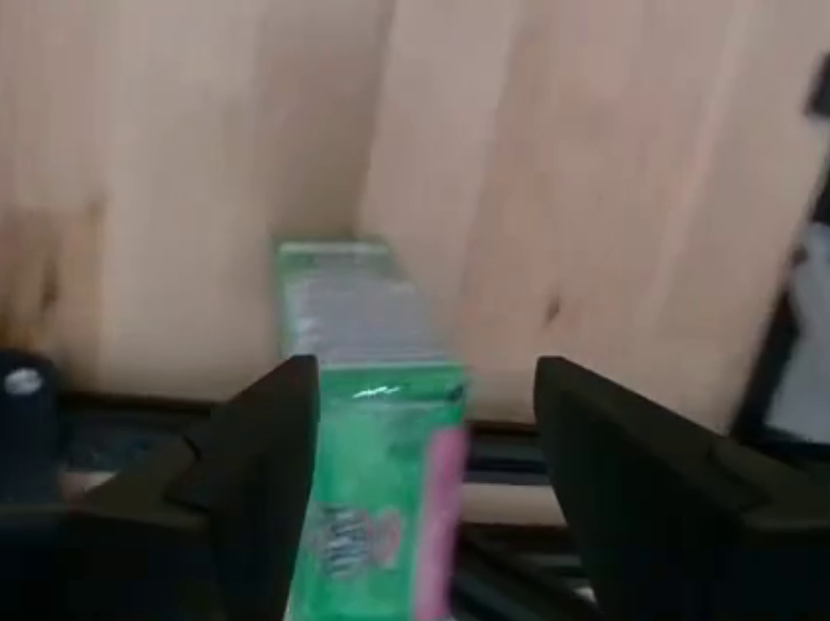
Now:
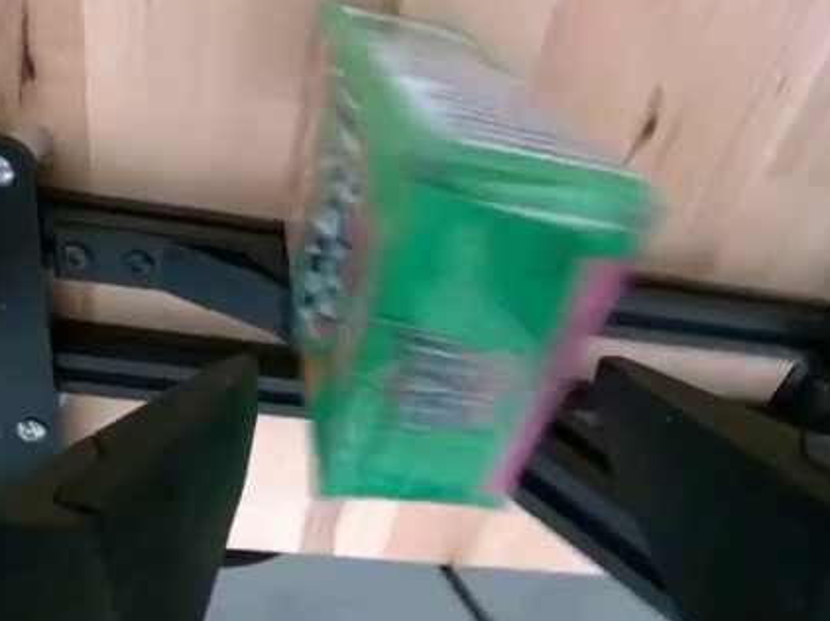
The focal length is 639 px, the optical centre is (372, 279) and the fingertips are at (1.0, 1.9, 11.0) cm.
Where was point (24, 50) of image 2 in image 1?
[48, 279]
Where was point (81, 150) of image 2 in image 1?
[91, 355]
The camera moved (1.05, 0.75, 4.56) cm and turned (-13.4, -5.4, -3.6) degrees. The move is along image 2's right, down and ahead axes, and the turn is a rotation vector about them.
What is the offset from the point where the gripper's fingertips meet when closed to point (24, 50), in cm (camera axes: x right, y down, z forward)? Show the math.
Match in image 1: (48, 279)
Lens distortion: small
Without the rotation = (48, 279) rotated by (13.4, 5.4, 3.6) degrees = (117, 111)
Parallax in x = 117 − 24 = 93 px
Pixels from centre = 117 − 372 = -255 px
Depth = (focal length × move right − pixels from centre × move ahead) ÷ parallax = (639 × 1.05 − (-255) × 4.56) ÷ 93 = (670.95 − (-1162.8)) ÷ 93 = 1833.75 ÷ 93 = 19.7 cm
Right of the camera ≈ -10.9 cm
Down from the camera ≈ -7.2 cm
Offset = (right, down, depth) − fingertips = (-10.9, -7.2, 19.7) − (1.0, 1.9, 11.0) = (-11.9, -9.1, 8.7) cm
Between the fingers? no
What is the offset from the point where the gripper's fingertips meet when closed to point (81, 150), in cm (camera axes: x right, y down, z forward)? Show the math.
Match in image 1: (91, 355)
Lens distortion: small
Without the rotation = (91, 355) rotated by (13.4, 5.4, 3.6) degrees = (160, 189)
Parallax in x = 160 − 81 = 79 px
Pixels from centre = 160 − 372 = -212 px
Depth = (focal length × move right − pixels from centre × move ahead) ÷ parallax = (639 × 1.05 − (-212) × 4.56) ÷ 79 = (670.95 − (-966.72)) ÷ 79 = 1637.67 ÷ 79 = 20.7 cm
Right of the camera = (x − centre x) × depth ÷ focal length = (81 − 372) × 20.7 ÷ 639 = -9.4 cm
Down from the camera = (y − centre y) × depth ÷ focal length = (150 − 279) × 20.7 ÷ 639 = -4.2 cm
Offset = (right, down, depth) − fingertips = (-9.4, -4.2, 20.7) − (1.0, 1.9, 11.0) = (-10.4, -6.1, 9.7) cm
Between the fingers? no
